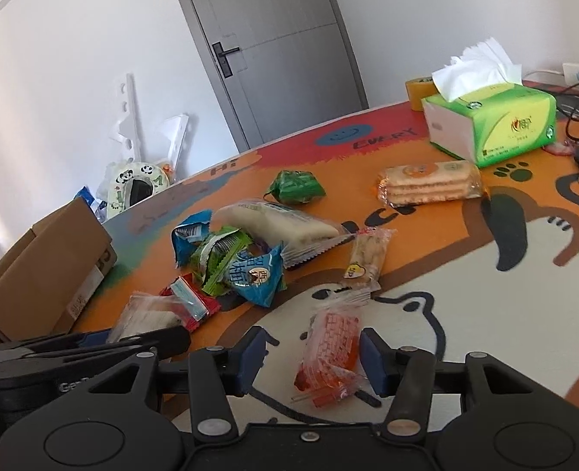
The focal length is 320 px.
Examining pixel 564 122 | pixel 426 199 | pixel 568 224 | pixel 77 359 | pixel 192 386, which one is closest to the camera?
pixel 192 386

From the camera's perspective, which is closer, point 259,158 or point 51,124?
point 259,158

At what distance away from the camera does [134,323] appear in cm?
19.7

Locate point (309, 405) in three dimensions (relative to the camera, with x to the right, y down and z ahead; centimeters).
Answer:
(0.9, 8.4, 14.4)

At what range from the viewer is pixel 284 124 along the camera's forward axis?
194.7 centimetres

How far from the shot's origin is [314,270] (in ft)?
0.77

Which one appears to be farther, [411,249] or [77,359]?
[411,249]

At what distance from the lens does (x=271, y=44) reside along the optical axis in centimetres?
169.5

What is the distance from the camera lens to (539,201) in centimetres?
20.4

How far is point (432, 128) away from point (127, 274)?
0.39 m

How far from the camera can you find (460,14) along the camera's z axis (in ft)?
2.34

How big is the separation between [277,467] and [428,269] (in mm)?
176

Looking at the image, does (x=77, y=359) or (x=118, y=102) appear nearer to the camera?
(x=77, y=359)

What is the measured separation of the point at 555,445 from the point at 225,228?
277 millimetres

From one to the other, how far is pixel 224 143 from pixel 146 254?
1688 mm

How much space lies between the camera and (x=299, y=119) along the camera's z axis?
1948mm

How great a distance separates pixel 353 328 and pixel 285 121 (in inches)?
76.44

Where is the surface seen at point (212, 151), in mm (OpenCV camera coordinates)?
(-488, -526, 1948)

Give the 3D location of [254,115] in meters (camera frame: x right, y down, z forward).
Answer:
(-0.219, -0.739, 1.887)

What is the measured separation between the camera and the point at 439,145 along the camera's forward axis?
33.0cm

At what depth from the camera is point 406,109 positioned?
0.53 m

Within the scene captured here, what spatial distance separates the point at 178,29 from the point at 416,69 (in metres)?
1.36

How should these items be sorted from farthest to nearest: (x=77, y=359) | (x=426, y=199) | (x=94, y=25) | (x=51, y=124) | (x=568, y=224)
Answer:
(x=51, y=124), (x=94, y=25), (x=426, y=199), (x=568, y=224), (x=77, y=359)
